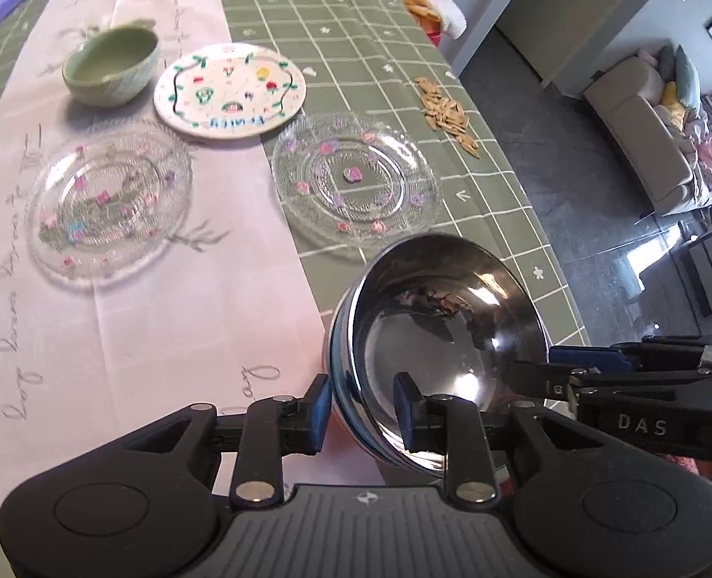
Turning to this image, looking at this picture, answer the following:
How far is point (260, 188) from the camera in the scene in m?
0.29

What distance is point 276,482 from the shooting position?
0.06 metres

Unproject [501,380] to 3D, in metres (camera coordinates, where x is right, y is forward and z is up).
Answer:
(0.084, 0.202, -0.053)

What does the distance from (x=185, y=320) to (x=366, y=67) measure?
0.35m

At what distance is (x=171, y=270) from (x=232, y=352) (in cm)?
7.5

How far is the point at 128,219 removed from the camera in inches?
9.81

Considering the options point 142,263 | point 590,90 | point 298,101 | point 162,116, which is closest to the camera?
point 142,263

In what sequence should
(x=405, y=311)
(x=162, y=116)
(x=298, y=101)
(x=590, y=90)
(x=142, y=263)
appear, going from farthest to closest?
(x=590, y=90) > (x=298, y=101) > (x=162, y=116) > (x=142, y=263) > (x=405, y=311)

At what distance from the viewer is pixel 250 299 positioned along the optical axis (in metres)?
0.26

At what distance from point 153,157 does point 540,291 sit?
38.1 centimetres

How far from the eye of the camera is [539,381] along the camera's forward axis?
17.4cm

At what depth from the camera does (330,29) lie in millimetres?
409

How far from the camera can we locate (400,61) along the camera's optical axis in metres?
0.42

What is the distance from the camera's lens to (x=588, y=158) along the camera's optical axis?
187.5 cm

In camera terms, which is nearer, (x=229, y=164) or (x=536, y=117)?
(x=229, y=164)

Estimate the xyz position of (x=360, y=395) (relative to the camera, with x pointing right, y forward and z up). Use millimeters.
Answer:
(1, 143, -42)

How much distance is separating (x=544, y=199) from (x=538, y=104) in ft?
2.76

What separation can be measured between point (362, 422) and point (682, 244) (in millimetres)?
3186

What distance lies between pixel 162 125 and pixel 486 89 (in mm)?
1987

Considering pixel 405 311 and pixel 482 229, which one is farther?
pixel 482 229

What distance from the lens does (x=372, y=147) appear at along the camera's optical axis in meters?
0.34

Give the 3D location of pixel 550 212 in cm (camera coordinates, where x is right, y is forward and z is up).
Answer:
(89.8, 154.6, 35.9)

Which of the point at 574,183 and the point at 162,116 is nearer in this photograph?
the point at 162,116
